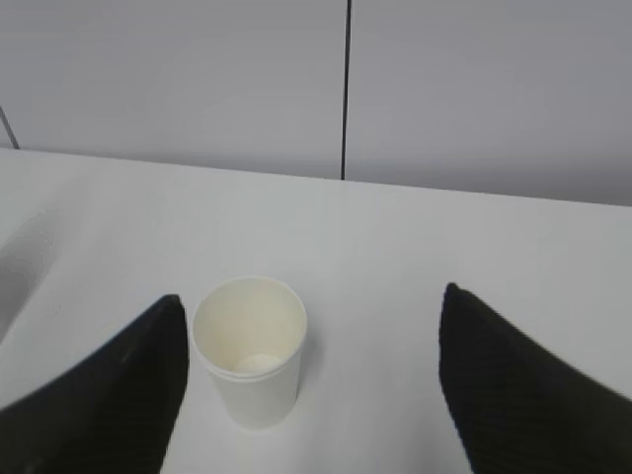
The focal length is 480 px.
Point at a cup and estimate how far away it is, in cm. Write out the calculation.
Position in the image: (249, 348)
Opposite edges: (234, 419), (258, 276)
Apparent size = √((258 − 234)² + (419 − 276)²) = 145 px
Physical size ≈ 10.2 cm
Distance from the camera = focal length × physical size / apparent size = 480 × 10.2 / 145 = 33.8 cm
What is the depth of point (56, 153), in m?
0.596
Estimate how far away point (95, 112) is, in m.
0.557
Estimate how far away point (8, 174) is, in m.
0.567
